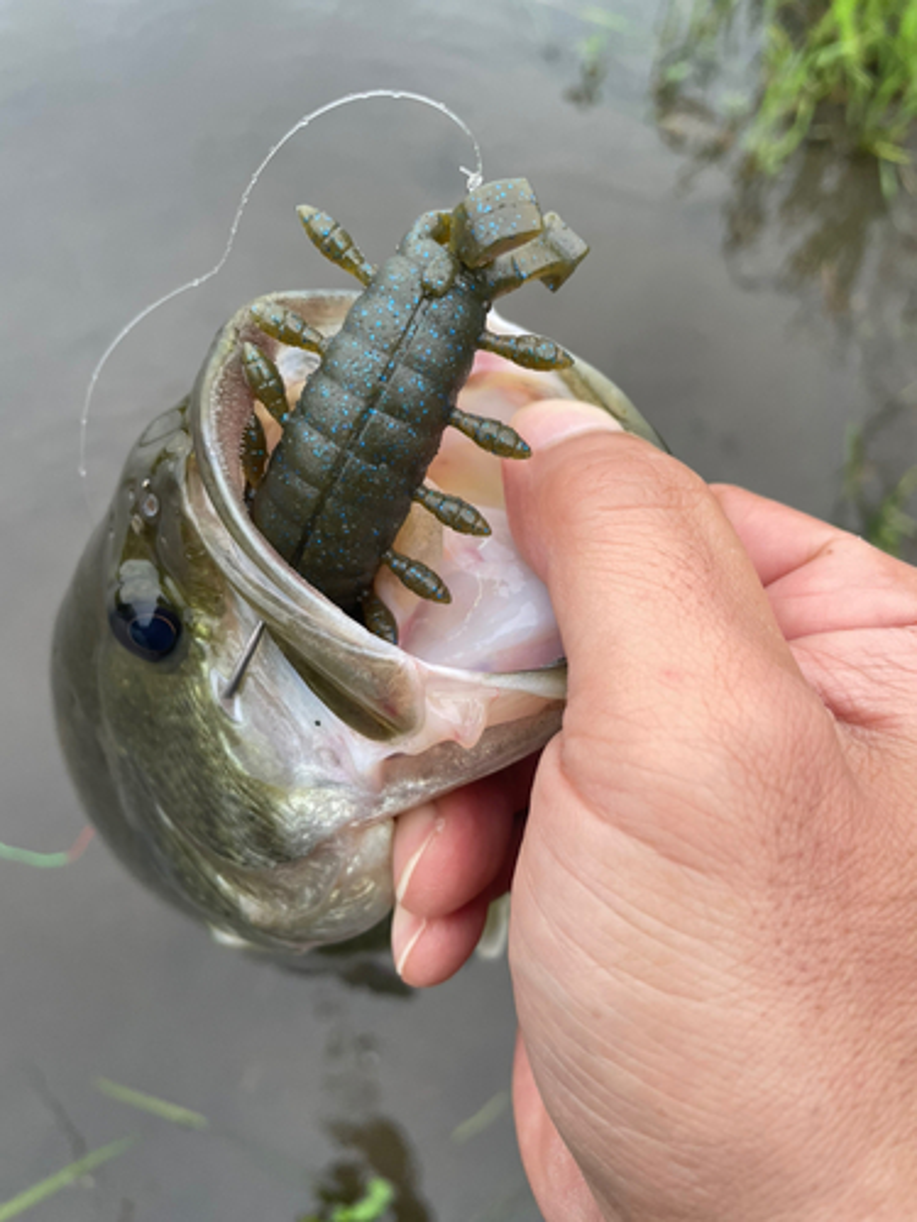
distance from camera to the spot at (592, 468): 18.3 centimeters
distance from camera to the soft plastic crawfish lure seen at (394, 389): 15.8 centimeters
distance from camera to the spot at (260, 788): 19.9 centimeters
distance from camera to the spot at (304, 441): 16.4 centimeters
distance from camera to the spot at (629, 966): 16.4 centimeters
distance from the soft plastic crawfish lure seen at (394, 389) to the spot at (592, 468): 4.2 centimeters
